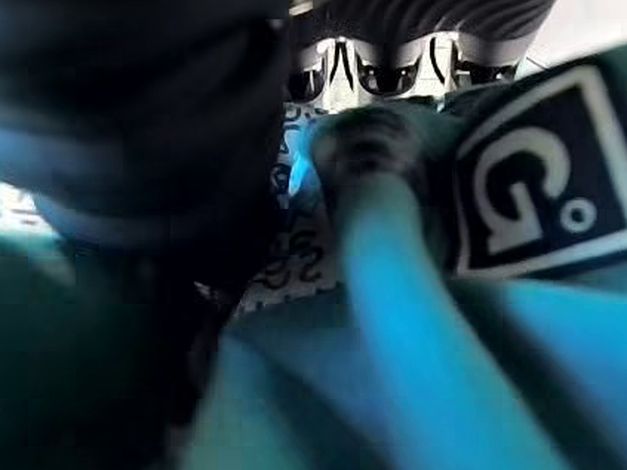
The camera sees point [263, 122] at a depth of 2.8 inches.
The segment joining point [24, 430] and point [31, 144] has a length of 1.6 inches.
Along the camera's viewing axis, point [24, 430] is 2.5 inches out.
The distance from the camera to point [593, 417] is 2.4 inches.
